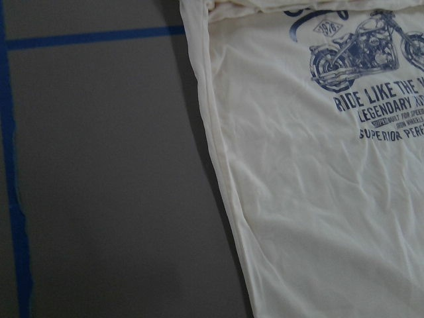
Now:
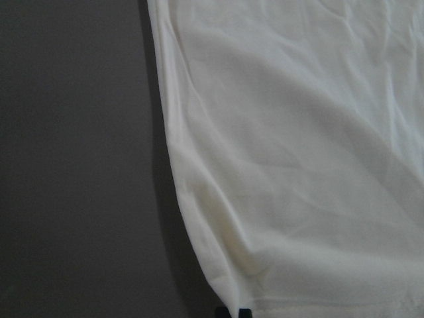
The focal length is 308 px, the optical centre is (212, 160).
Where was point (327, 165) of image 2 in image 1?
[369, 301]
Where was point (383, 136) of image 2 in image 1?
[402, 269]
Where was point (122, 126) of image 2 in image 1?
[224, 302]
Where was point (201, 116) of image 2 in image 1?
[277, 283]
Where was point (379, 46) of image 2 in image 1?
[385, 199]
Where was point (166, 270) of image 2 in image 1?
out of view
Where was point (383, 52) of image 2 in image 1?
[389, 203]
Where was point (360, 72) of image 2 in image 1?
[376, 223]
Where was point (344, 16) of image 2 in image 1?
[357, 182]
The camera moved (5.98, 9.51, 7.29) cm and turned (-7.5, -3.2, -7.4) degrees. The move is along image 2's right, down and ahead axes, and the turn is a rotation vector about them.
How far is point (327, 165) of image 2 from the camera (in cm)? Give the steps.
In image 1: (369, 301)
Lens distortion: small
Without the rotation = (369, 301) rotated by (7.5, 3.2, 7.4) degrees = (365, 277)
Disparity in y = 277 - 165 = 112 px
Pixels from centre = 277 - 160 = 117 px
Depth = (focal length * move down - pixels from centre * move ahead) / disparity = (308 * 9.51 - 117 * 7.29) / 112 = (2929.08 - 852.93) / 112 = 2076.15 / 112 = 18.5 cm
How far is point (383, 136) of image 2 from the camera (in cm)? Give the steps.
In image 1: (402, 269)
Lens distortion: small
Without the rotation = (402, 269) rotated by (7.5, 3.2, 7.4) degrees = (405, 253)
Disparity in y = 253 - 136 = 117 px
Pixels from centre = 253 - 160 = 93 px
Depth = (focal length * move down - pixels from centre * move ahead) / disparity = (308 * 9.51 - 93 * 7.29) / 117 = (2929.08 - 677.97) / 117 = 2251.11 / 117 = 19.2 cm
